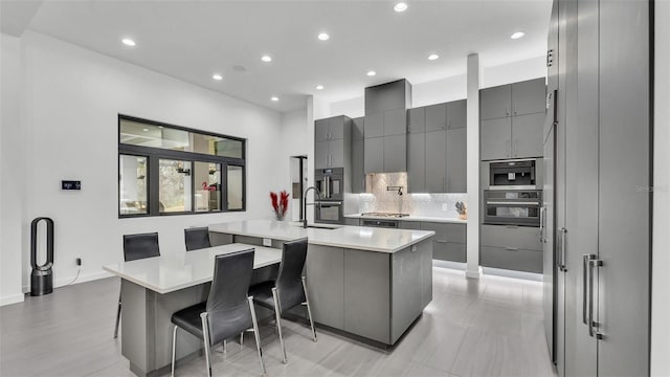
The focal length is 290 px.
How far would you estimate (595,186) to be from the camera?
104cm

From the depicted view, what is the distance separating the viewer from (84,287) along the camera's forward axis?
157 inches

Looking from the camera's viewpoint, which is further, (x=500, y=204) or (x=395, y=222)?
(x=395, y=222)

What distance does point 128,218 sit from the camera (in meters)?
4.76

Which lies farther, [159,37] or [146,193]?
[146,193]

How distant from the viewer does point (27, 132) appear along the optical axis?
3773 millimetres

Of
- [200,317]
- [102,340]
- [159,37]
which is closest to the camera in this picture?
[200,317]

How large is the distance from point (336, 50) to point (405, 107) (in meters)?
1.74

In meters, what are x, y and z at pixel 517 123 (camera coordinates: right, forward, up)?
(2.71, 4.29, 0.97)

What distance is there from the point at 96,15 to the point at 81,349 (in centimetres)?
364

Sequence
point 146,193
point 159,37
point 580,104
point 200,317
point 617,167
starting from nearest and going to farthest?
point 617,167, point 580,104, point 200,317, point 159,37, point 146,193

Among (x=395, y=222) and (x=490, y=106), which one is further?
(x=395, y=222)

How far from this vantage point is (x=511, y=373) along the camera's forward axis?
2.13 metres

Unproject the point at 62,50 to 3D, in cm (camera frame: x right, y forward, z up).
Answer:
(-382, 405, 193)

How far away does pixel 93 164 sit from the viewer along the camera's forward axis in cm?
434

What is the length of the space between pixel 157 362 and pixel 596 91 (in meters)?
2.87

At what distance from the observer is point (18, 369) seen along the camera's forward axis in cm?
219

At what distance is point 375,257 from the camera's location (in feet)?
7.96

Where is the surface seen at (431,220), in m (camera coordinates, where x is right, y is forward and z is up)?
(1.66, 4.96, -0.55)

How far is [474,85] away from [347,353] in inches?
166

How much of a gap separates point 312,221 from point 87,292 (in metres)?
3.90

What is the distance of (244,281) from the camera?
203 cm

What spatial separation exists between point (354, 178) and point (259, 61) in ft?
9.43
